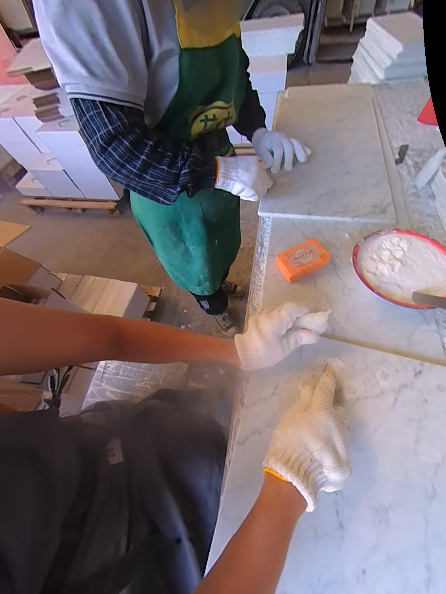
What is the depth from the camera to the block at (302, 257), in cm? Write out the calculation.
Opposite edges: (279, 271), (325, 248)
Physical size parallel to the image plane ≈ 10.4 cm
Size in the image = √((325 - 279)² + (271 - 248)²) = 51 px
Focal length ≈ 210 px
Distance = focal length × physical size / size in the image = 210 × 10.4 / 51 = 42.8 cm
